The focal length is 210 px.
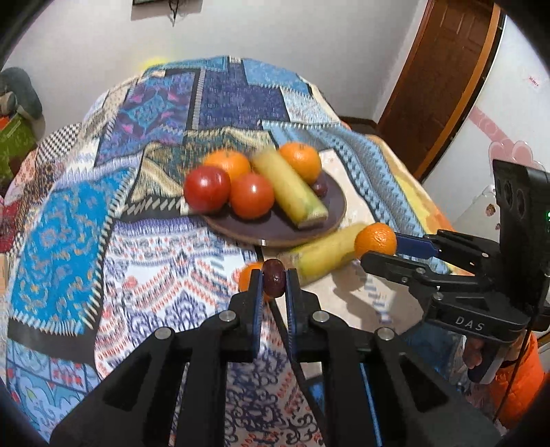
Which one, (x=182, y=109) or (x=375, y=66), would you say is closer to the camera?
(x=182, y=109)

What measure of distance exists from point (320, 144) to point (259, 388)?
0.367 metres

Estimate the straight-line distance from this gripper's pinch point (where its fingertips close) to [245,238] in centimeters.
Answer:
7.3

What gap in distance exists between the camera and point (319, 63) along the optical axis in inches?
50.52

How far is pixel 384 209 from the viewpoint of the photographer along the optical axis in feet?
0.925

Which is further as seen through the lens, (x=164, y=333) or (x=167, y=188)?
(x=167, y=188)

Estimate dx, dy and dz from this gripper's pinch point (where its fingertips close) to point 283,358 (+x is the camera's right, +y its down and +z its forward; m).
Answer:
(0.006, 0.072, 0.010)

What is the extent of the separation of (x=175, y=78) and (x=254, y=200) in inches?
17.75

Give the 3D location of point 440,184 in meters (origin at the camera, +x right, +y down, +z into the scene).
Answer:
(1.028, -0.236, 1.012)

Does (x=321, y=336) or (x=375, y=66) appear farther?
(x=375, y=66)

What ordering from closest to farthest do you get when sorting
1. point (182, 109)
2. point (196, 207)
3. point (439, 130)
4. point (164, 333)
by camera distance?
point (164, 333) < point (196, 207) < point (182, 109) < point (439, 130)

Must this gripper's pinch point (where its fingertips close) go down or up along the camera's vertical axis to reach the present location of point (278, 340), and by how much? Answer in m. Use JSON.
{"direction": "down", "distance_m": 0.061}

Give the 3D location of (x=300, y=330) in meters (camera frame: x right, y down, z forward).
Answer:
(0.009, 0.041, 0.073)

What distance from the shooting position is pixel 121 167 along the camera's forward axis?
10.57 inches

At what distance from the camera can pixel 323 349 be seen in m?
0.065

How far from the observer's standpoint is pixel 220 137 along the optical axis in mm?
349

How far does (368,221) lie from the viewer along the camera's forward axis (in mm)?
270

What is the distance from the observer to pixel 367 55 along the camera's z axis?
4.278 feet

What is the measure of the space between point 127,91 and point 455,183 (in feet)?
5.076

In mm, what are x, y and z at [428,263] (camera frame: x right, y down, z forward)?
(199, 54, 221)

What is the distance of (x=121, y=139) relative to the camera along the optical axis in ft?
1.024

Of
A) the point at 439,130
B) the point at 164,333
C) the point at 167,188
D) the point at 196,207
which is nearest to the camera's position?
the point at 164,333

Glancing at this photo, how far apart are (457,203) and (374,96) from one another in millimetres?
1471

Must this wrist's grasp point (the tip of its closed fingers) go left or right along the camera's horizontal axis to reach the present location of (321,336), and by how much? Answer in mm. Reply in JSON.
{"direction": "right", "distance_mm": 18}

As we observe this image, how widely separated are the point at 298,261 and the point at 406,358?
13.1 centimetres

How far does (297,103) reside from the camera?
0.472 meters
